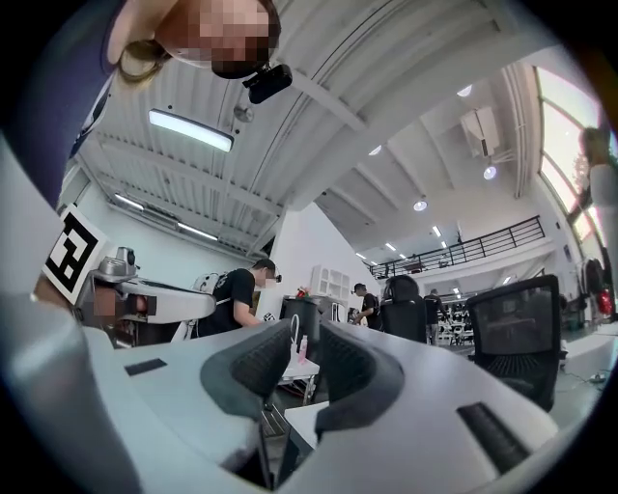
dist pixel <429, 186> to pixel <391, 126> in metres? 5.66 m.
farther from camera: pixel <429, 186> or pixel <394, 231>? Pixel <394, 231>.
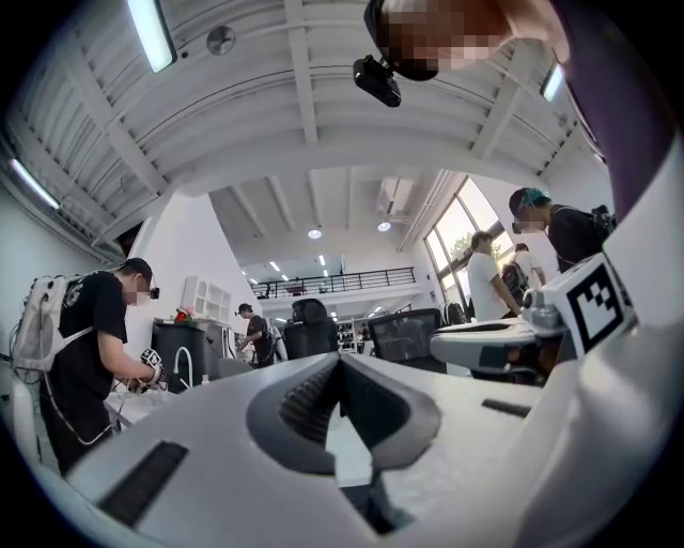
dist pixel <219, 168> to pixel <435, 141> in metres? 2.17 m.
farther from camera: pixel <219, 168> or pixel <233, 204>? Pixel <233, 204>.
